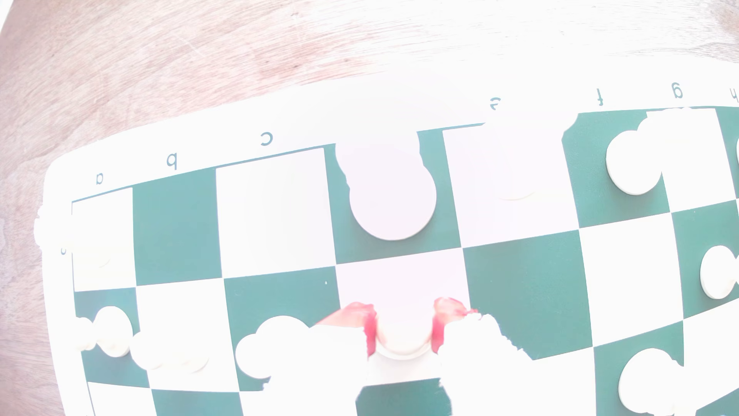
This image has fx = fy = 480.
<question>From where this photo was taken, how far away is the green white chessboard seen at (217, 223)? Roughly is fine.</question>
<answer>15 centimeters</answer>
